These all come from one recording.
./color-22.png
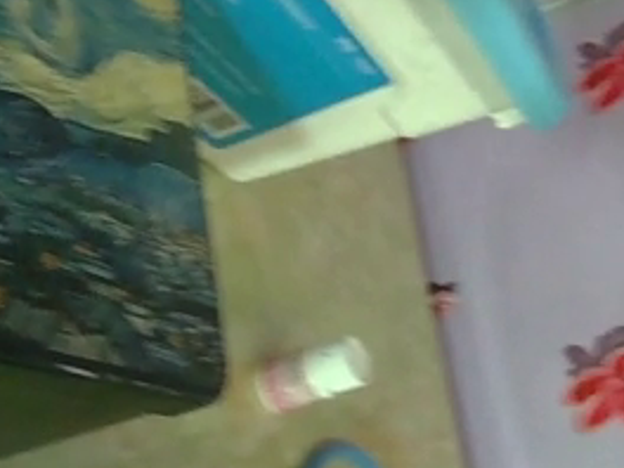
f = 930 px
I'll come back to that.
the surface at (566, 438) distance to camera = 0.749 m
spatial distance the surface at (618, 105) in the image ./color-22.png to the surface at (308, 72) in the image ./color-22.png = 0.476 m
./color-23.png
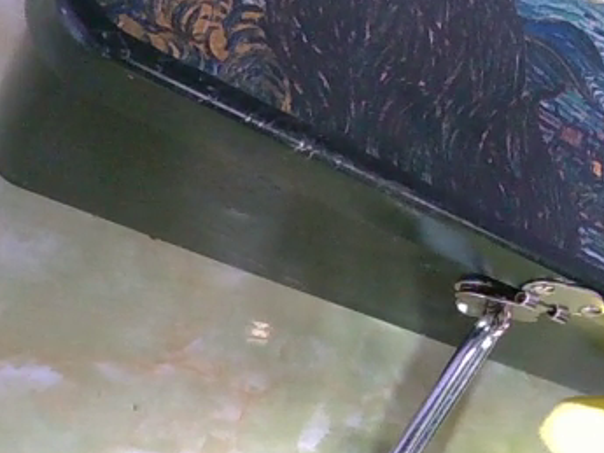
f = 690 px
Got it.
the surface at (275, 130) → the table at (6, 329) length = 0.093 m
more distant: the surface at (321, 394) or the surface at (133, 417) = the surface at (321, 394)
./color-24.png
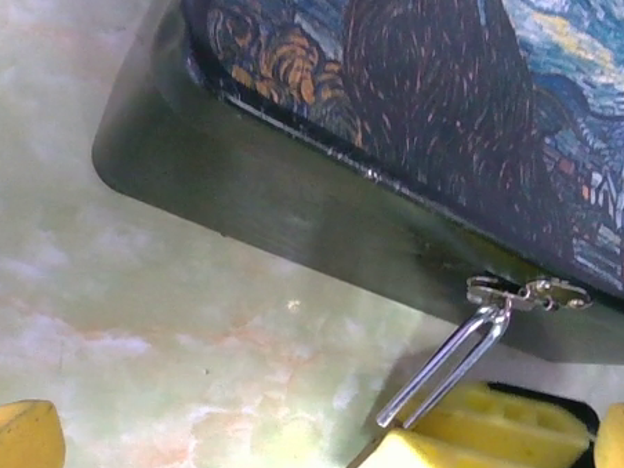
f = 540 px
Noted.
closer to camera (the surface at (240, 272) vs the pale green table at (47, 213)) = the pale green table at (47, 213)
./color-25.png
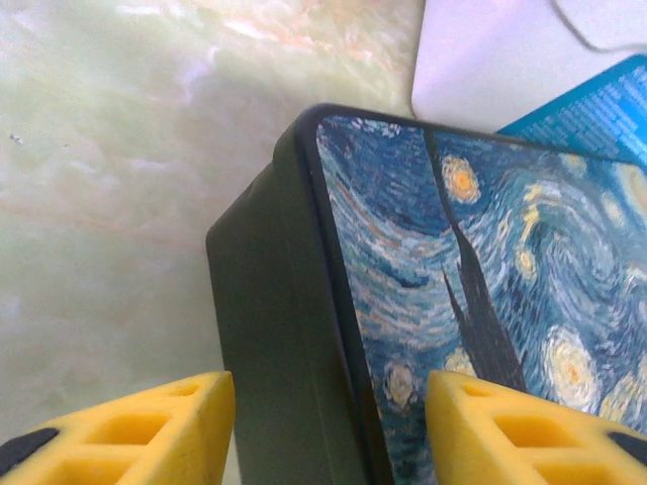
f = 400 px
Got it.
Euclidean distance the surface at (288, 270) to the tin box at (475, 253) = 0.058 m
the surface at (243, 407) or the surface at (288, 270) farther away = the surface at (243, 407)
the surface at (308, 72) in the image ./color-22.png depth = 0.423 m
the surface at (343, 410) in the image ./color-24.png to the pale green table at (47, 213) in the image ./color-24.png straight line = 0.120 m
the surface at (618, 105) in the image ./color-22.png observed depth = 0.813 m
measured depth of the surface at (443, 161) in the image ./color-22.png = 0.880 m
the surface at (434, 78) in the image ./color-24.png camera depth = 0.124 m
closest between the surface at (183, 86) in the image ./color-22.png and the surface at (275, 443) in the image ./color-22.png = the surface at (183, 86) in the image ./color-22.png
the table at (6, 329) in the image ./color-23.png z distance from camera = 0.163 m
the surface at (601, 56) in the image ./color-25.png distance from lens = 0.192 m
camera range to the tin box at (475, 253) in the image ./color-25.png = 0.121 m
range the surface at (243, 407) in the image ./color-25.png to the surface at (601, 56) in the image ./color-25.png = 0.228 m
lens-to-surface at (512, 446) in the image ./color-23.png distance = 0.241 m
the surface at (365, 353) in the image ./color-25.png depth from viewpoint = 0.088 m
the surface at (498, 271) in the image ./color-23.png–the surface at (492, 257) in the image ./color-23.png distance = 0.007 m
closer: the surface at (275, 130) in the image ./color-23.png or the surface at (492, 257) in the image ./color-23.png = the surface at (275, 130) in the image ./color-23.png
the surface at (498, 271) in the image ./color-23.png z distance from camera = 0.146 m
